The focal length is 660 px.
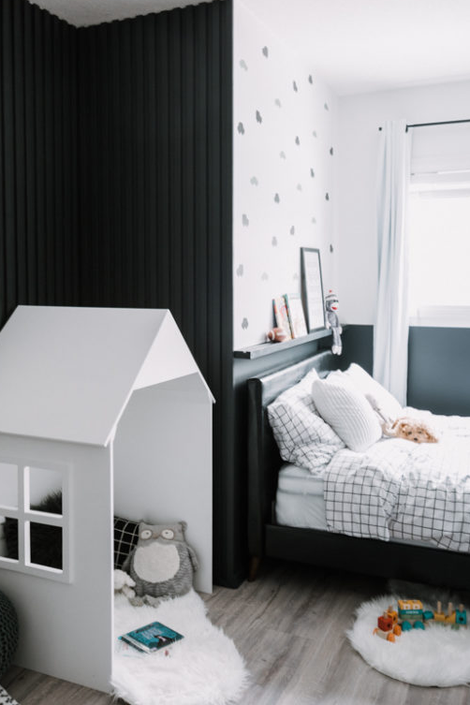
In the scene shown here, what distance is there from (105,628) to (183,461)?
0.86 m

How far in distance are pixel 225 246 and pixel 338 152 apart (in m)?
1.86

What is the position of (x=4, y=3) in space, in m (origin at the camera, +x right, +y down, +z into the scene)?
(-0.98, -1.48, 2.69)

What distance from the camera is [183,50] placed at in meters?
2.93

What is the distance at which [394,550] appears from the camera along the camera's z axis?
2.76 metres

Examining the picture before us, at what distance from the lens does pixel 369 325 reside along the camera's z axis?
4.42 m

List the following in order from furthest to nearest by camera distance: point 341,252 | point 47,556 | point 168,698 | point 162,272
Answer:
point 341,252, point 162,272, point 47,556, point 168,698

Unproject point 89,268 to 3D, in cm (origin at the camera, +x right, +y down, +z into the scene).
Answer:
(-72, -42, 324)

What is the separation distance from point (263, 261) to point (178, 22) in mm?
1189

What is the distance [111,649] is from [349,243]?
3.04 metres

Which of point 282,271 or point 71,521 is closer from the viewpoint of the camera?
point 71,521

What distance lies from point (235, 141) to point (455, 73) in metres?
1.86

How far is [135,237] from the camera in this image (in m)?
3.14

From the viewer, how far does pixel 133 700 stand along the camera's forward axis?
218 centimetres

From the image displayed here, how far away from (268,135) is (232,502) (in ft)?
5.90

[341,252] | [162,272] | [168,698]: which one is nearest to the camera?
[168,698]

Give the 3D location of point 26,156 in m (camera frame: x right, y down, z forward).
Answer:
(-0.93, -0.87, 2.88)

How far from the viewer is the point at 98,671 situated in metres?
2.27

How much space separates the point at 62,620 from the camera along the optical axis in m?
2.32

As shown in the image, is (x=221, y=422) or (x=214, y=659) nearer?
(x=214, y=659)

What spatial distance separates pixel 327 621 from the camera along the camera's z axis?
9.01 ft

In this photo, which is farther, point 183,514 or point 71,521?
point 183,514

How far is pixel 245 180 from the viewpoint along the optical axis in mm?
3034
